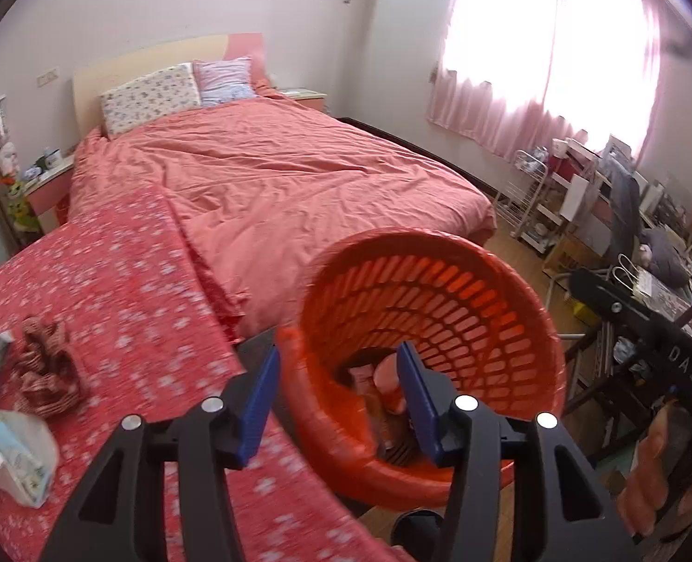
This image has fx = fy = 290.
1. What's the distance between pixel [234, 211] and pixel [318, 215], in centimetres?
21.9cm
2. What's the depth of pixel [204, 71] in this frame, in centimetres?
135.1cm
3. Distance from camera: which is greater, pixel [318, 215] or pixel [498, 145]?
pixel [498, 145]
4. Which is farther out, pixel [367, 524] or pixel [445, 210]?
pixel [445, 210]
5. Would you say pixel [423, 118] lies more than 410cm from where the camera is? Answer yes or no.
no
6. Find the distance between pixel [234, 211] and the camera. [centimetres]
68.3cm
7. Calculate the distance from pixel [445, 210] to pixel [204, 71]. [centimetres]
179.7cm
